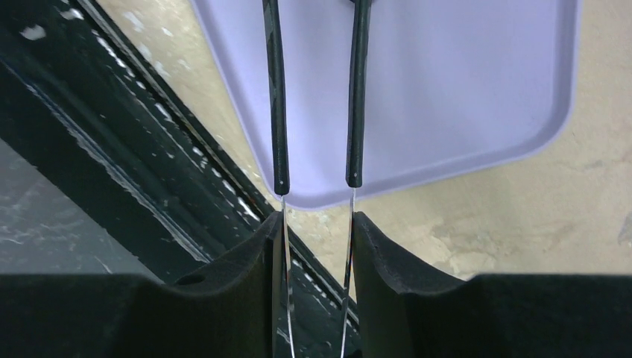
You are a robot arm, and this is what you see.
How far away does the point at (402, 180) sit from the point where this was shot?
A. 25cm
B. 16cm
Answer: A
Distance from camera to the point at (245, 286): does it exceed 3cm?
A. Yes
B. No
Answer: A
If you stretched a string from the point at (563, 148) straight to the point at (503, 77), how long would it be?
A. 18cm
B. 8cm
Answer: B
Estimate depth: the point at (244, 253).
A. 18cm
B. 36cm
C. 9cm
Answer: C
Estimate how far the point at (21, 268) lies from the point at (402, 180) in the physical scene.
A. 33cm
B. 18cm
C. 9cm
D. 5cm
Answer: A
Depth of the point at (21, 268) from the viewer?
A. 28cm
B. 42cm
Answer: A
